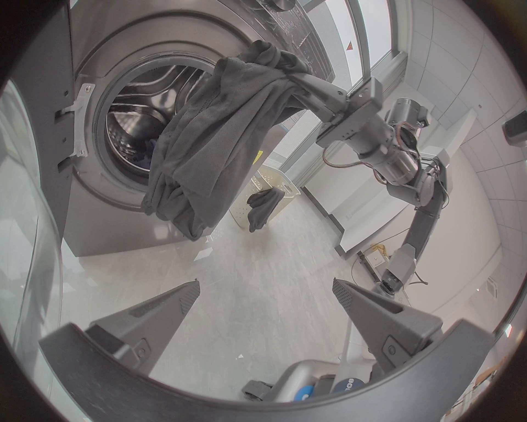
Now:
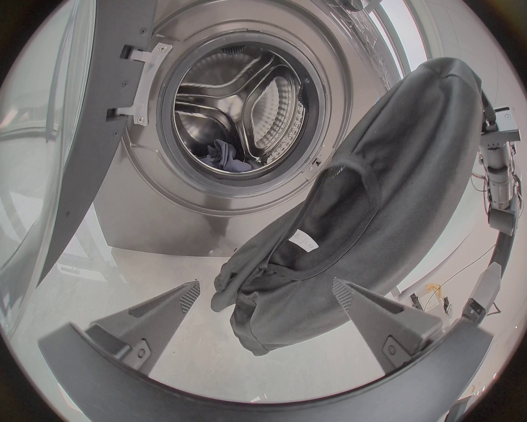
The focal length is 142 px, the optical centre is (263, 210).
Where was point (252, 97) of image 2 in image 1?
[185, 90]
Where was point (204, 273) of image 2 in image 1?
[162, 260]
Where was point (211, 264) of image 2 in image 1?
[165, 251]
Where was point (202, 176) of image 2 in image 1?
[141, 184]
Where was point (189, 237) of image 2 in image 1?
[141, 233]
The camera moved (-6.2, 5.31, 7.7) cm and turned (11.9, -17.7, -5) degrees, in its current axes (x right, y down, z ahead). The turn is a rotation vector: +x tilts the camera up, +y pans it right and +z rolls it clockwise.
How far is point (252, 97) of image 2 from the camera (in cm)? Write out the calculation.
Match in image 1: (185, 90)
Lens distortion: too large to triangulate
Depth by eye ≈ 40.6 cm
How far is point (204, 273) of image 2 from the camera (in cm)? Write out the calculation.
Match in image 1: (162, 260)
Lens distortion: too large to triangulate
Depth by eye ≈ 44.6 cm
